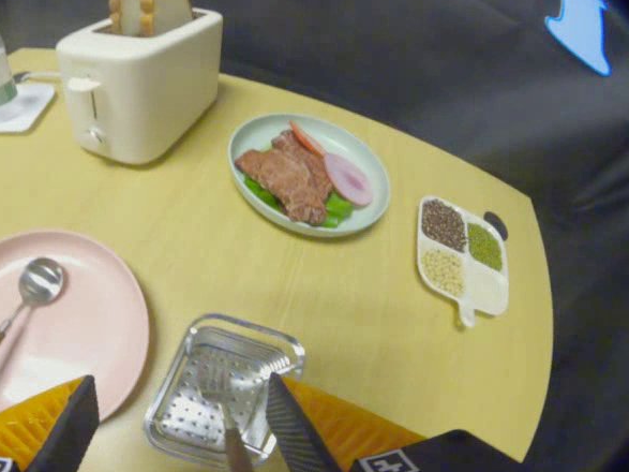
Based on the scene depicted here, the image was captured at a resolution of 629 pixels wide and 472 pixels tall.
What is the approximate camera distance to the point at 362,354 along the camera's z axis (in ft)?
1.062

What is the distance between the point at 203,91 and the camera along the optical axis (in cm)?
40.1

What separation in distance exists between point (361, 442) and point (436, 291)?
0.322 metres

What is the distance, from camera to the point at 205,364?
0.813ft

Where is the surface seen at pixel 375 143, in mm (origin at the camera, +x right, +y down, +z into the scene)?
(102, -159, 523)

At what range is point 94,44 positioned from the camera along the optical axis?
0.239 metres

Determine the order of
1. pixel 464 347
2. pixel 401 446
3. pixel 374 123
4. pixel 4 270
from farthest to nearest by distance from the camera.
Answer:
pixel 374 123, pixel 464 347, pixel 4 270, pixel 401 446

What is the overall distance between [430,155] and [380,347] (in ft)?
1.228

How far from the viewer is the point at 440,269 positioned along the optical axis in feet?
1.271

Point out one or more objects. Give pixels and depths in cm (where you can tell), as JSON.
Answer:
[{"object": "worktop", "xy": [162, 242], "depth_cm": 32.5}, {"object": "pink plate", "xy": [98, 318], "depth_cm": 25.5}, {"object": "spoon", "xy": [10, 324], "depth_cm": 20.7}, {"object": "wire holder", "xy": [224, 389]}, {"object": "white coaster", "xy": [12, 108], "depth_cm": 34.0}, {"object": "white toaster", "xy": [138, 87], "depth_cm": 27.0}]

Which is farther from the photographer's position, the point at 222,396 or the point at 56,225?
the point at 56,225

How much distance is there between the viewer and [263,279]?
33.6 cm

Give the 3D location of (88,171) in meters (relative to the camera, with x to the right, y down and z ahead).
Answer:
(-0.260, -0.093, 0.345)

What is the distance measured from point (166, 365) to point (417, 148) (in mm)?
509

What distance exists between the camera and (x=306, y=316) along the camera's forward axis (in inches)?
12.91

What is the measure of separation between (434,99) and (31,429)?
65.5 centimetres

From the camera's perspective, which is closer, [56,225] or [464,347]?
[56,225]

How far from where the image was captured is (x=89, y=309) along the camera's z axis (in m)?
0.256
